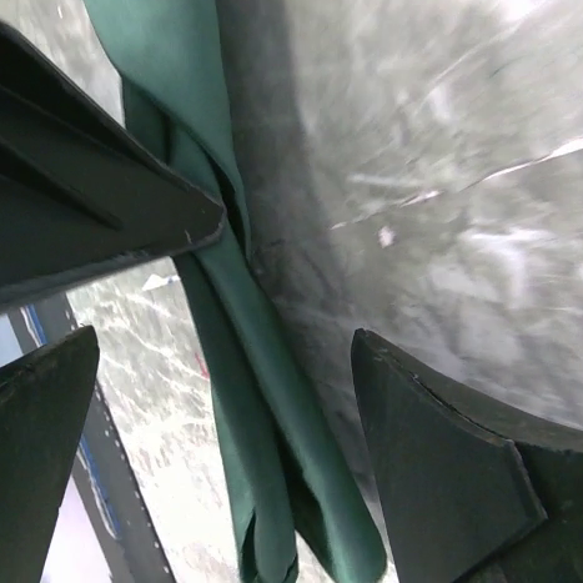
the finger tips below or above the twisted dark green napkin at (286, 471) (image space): above
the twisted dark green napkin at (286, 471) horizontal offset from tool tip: right 2.3 cm
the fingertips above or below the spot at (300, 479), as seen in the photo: above
